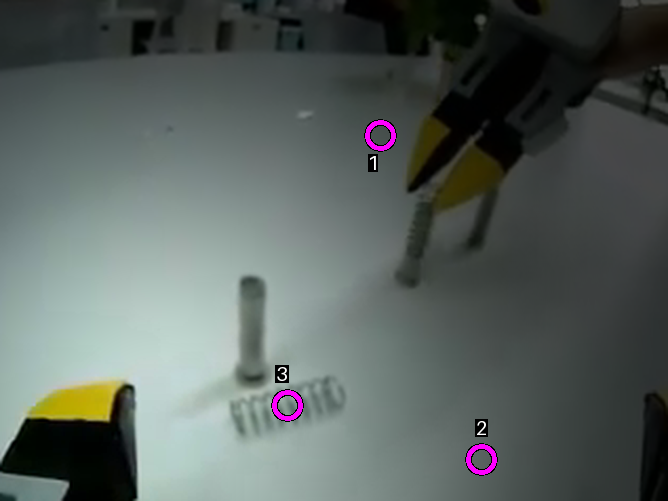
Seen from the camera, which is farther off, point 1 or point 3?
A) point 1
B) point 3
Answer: A) point 1
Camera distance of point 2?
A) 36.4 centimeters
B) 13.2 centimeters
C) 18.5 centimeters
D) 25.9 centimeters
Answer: C) 18.5 centimeters
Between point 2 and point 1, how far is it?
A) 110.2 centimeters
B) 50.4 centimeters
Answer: B) 50.4 centimeters
